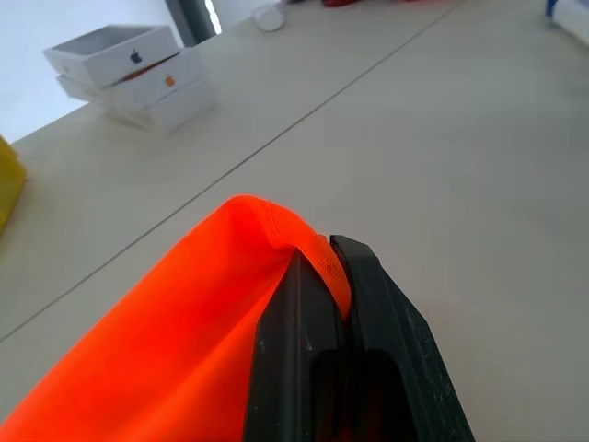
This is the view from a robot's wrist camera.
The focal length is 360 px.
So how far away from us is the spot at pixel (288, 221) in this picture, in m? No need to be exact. Approximately 0.09 metres.
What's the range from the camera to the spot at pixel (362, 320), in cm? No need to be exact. I'd estimate 6 centimetres.
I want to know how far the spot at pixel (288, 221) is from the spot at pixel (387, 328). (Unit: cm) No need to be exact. Around 4 centimetres, point to point.
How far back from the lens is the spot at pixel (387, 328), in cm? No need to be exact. 6 centimetres.
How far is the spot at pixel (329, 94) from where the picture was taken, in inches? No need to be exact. Close to 13 inches.
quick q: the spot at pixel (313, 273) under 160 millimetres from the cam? yes
